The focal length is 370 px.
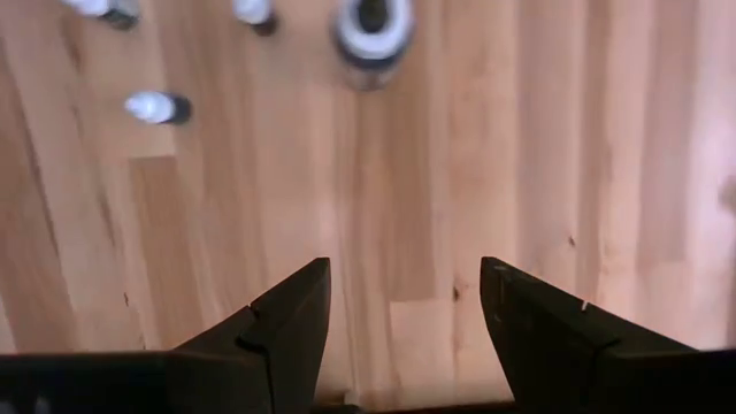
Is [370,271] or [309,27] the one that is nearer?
[309,27]

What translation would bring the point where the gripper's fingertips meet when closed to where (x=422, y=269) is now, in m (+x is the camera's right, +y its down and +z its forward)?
(0.026, 0.027, 0.165)

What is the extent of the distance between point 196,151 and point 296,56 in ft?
0.302

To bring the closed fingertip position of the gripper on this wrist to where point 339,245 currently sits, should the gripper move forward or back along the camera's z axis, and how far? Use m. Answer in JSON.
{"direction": "forward", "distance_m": 0.158}

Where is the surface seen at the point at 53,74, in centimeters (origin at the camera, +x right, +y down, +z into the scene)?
(-19.9, -8.4, 22.9)

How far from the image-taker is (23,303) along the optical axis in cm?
26.3

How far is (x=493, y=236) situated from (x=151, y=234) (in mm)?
244

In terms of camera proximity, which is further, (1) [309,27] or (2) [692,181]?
(2) [692,181]

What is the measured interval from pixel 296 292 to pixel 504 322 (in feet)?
0.162

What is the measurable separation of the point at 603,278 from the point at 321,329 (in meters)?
0.269

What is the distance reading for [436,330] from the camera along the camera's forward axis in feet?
0.931

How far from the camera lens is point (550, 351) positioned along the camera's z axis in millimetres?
70

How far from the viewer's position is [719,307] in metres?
0.291

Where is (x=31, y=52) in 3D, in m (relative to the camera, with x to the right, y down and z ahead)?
(-0.208, -0.095, 0.225)

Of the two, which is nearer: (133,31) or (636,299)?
(133,31)

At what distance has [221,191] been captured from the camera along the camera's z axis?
0.256m

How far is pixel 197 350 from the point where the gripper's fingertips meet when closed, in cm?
6.4

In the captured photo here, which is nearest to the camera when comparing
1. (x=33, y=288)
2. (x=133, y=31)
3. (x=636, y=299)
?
(x=133, y=31)

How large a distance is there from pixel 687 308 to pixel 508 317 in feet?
0.992

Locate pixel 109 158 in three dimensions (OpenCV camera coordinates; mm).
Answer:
(-176, -34, 247)

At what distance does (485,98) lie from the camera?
0.244 metres

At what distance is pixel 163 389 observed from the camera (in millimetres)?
35

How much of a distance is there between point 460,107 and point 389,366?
0.199 m

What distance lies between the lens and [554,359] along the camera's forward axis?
0.226ft

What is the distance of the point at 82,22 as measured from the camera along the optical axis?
0.223 meters

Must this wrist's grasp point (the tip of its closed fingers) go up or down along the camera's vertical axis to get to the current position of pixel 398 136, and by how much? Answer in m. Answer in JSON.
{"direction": "up", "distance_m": 0.068}

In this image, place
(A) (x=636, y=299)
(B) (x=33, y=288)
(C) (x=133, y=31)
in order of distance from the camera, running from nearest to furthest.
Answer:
1. (C) (x=133, y=31)
2. (B) (x=33, y=288)
3. (A) (x=636, y=299)
